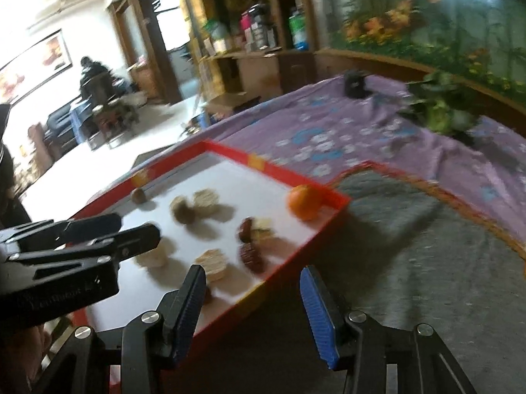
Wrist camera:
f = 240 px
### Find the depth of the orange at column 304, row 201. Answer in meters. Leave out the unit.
0.214

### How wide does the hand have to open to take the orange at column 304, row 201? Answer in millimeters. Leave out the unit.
33

